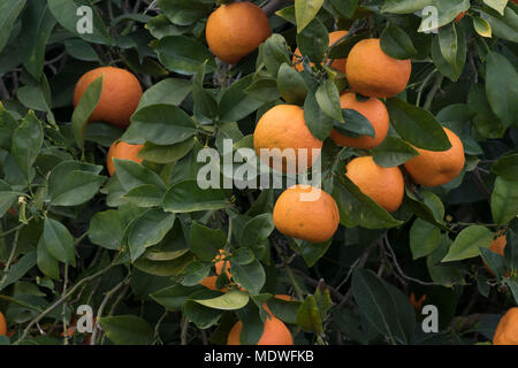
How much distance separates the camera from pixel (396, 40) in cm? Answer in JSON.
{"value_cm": 90.8}
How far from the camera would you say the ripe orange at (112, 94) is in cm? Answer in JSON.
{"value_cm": 116.9}
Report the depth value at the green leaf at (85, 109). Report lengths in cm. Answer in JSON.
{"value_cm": 113.5}
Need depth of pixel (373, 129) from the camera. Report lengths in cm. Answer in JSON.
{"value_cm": 90.0}
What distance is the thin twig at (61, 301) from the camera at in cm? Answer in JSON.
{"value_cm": 111.7}
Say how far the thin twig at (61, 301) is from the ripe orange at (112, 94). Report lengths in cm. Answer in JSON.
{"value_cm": 23.8}
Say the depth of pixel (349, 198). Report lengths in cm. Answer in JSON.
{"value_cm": 97.8}
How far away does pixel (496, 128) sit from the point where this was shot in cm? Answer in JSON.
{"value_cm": 112.2}
